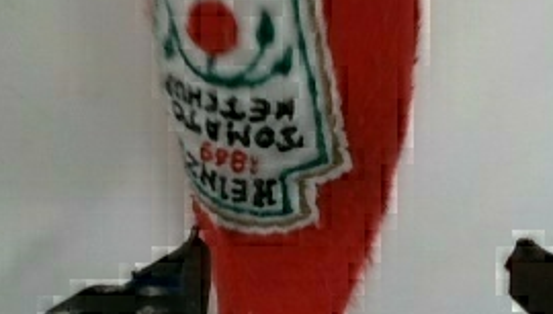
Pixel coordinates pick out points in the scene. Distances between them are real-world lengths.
| Euclidean the spot at <484, 11>–the spot at <424, 292> | 9.5 cm |
| farther item, the spot at <465, 241> vs the spot at <138, 306> | The spot at <465, 241> |
| distance from the spot at <472, 85> to the spot at <465, 241> | 5.1 cm |
| the spot at <533, 56> / the spot at <138, 306> distance | 16.0 cm |
| the spot at <439, 241> z-depth | 20.9 cm |
| sensor-to-spot at <424, 292> distance | 20.9 cm |
